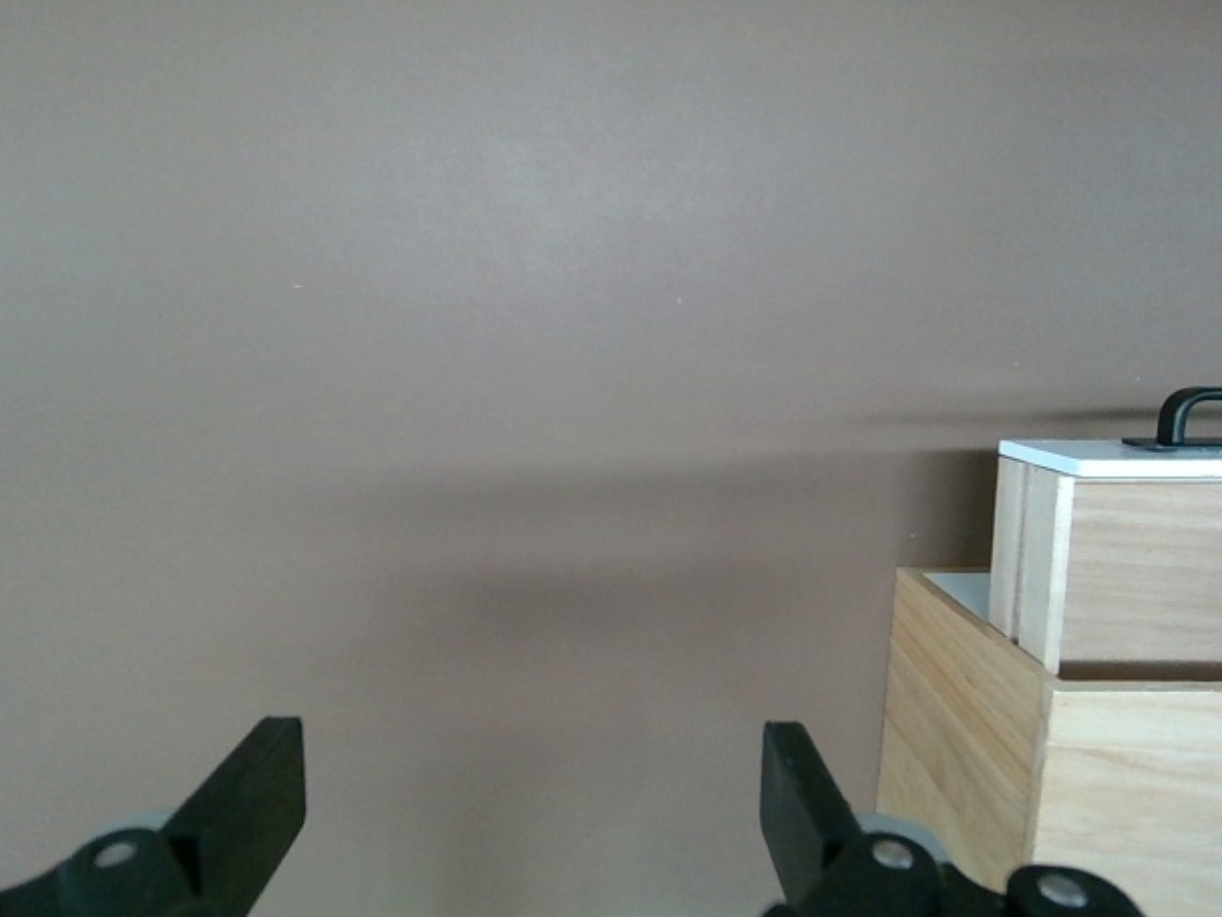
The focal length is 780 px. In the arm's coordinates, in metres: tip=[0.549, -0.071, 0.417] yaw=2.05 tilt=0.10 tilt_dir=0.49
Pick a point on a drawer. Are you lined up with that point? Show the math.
Drawer: pixel (1120, 558)
Going straight down, the gripper lands at: (570, 415)
Offset right in the picture ≈ 0.312 m
Offset up in the picture ≈ -0.061 m
Picture right, in the arm's axes = (cos(yaw), sin(yaw)) = (cos(2.05), sin(2.05)) = (-0.461, 0.887)
Picture up, in the arm's axes = (-sin(yaw), cos(yaw)) = (-0.887, -0.461)
Move = offset right × picture right + offset up × picture up = 0.312 × (-0.461, 0.887) + (-0.061) × (-0.887, -0.461) = (-0.090, 0.305) m
Target = tip + move = (0.549, -0.071) + (-0.090, 0.305) = (0.459, 0.234) m
Distance to move = √((-0.090)² + 0.305²) = 0.318 m
Lined up (within 0.02 m)? 0.318 ≥ 0.02, so no
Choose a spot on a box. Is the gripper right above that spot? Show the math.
Box: pixel (983, 755)
Going straight down, the gripper lands at: (570, 415)
Offset right in the picture ≈ 0.260 m
Offset up in the picture ≈ -0.200 m
Picture right, in the arm's axes = (cos(yaw), sin(yaw)) = (cos(2.05), sin(2.05)) = (-0.461, 0.887)
Picture up, in the arm's axes = (-sin(yaw), cos(yaw)) = (-0.887, -0.461)
Move = offset right × picture right + offset up × picture up = 0.260 × (-0.461, 0.887) + (-0.200) × (-0.887, -0.461) = (0.058, 0.323) m
Target = tip + move = (0.549, -0.071) + (0.058, 0.323) = (0.607, 0.252) m
Distance to move = √(0.058² + 0.323²) = 0.328 m
Lined up (within 0.02 m)? 0.328 ≥ 0.02, so no
